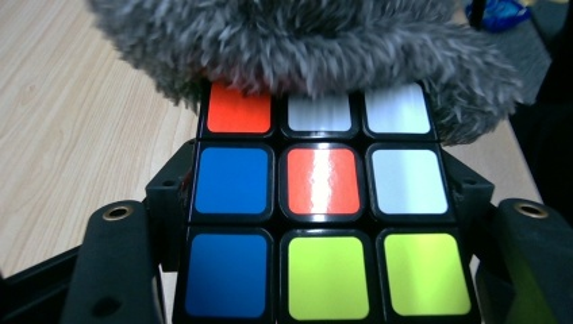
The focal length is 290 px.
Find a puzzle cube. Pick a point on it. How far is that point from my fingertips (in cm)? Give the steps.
Where the fingertips would meet: pixel (312, 167), depth: about 11.2 cm
Puzzle cube: pixel (323, 208), depth: about 7.1 cm
Ahead = object depth - fingertip depth = 7.1 - 11.2 = -4.1 cm
Right of the fingertips: about -0.1 cm
Down from the fingertips: about 0.9 cm
Distance = sqrt(ahead^2 + right^2 + down^2) = sqrt((-4.1)^2 + (-0.1)^2 + 0.9^2) = 4.2 cm
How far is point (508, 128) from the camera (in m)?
0.192
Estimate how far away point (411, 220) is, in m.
0.069
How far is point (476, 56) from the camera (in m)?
0.077
